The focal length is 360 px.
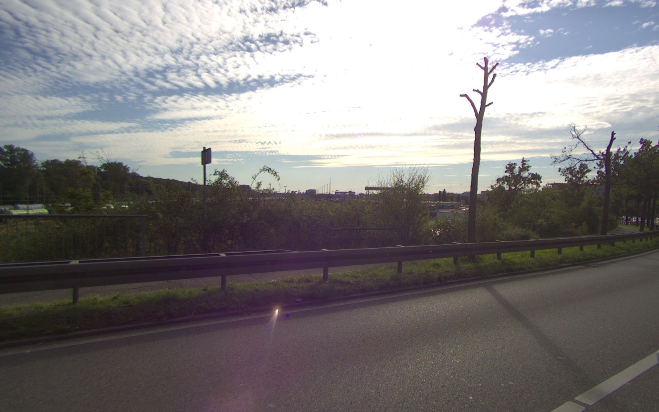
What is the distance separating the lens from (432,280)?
7.57 meters

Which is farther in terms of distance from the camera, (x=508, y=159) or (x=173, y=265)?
(x=508, y=159)

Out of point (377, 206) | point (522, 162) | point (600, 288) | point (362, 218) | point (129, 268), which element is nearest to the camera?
point (129, 268)

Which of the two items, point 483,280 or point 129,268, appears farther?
point 483,280

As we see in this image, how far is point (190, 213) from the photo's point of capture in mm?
9161

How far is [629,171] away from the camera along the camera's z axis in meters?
24.1

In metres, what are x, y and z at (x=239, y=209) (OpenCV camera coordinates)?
(-2.45, 0.08, 9.68)

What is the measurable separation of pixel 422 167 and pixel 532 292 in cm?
745

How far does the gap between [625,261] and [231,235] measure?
12954mm

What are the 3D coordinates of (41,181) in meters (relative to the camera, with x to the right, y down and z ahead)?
(-8.99, -0.71, 11.12)

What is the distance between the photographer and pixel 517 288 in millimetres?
7230

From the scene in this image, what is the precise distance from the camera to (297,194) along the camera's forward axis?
10095 millimetres

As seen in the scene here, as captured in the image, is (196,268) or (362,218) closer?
(196,268)

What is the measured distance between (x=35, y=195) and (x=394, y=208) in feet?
40.2

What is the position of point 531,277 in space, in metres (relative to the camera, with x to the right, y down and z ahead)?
(4.85, 1.65, 8.55)

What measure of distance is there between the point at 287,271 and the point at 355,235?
4.60 meters

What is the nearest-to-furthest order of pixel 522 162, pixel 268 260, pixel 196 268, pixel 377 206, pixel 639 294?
pixel 196 268, pixel 268 260, pixel 639 294, pixel 377 206, pixel 522 162

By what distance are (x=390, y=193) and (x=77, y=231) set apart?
31.4 ft

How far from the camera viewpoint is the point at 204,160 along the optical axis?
27.0ft

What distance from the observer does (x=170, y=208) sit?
860 cm

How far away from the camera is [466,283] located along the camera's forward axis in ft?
25.0

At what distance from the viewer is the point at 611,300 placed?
6345mm

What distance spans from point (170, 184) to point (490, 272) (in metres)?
7.92
